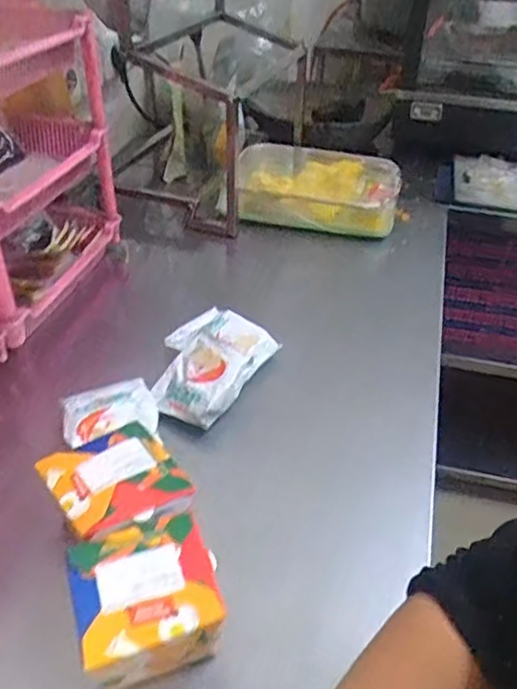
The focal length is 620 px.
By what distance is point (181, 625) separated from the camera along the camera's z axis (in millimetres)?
424

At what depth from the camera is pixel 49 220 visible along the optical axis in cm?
93.0

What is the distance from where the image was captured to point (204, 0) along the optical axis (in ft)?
3.580

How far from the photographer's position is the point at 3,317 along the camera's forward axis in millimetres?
700

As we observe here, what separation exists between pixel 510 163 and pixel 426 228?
0.763 feet

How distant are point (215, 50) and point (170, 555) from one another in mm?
910

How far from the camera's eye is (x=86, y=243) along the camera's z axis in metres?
0.886

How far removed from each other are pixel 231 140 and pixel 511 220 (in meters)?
0.579

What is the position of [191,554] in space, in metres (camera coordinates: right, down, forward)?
(-0.051, 0.161, 0.467)

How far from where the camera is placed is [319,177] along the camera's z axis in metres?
1.073

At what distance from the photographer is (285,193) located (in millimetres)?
998

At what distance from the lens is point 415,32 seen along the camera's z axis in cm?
168.3

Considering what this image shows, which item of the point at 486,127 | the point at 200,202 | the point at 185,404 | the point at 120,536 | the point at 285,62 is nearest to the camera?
the point at 120,536

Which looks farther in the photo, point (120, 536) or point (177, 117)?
point (177, 117)

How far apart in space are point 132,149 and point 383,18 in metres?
0.986

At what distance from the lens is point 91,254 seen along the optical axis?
0.880 m

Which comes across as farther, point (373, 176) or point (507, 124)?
point (507, 124)

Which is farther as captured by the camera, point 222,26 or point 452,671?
point 222,26

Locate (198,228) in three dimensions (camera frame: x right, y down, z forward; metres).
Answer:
(-0.099, -0.192, 1.046)

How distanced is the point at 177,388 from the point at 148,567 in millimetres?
253

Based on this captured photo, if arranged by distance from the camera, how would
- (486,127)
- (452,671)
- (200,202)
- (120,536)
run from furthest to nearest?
(486,127) → (200,202) → (120,536) → (452,671)

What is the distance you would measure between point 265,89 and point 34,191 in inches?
27.11

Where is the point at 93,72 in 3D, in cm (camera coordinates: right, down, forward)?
(-20.5, -33.7, 80.2)
